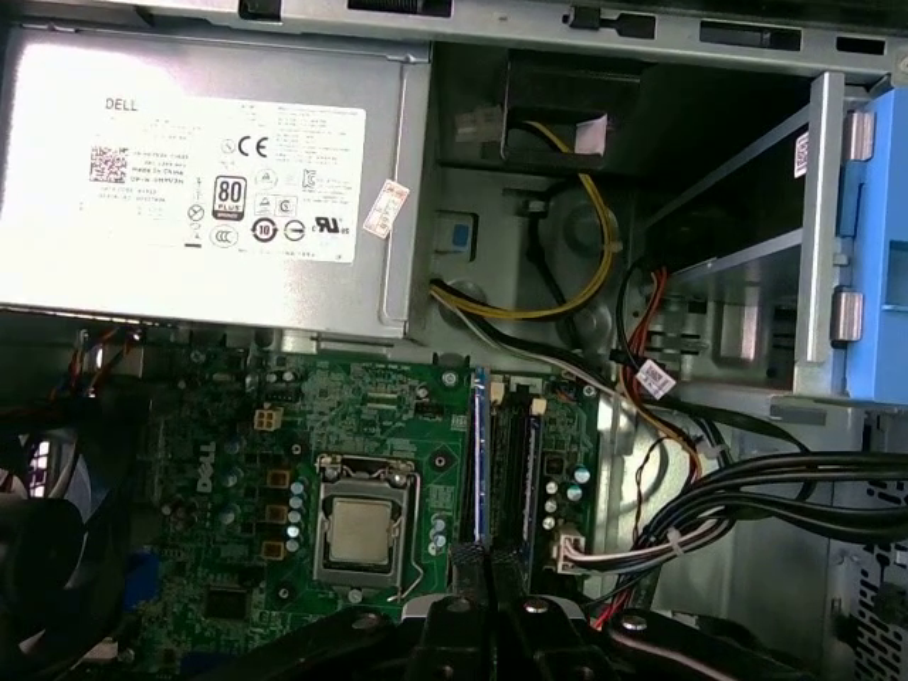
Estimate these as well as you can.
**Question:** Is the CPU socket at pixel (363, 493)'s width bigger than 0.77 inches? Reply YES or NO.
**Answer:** YES

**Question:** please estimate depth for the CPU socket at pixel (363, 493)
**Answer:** Around 11 inches

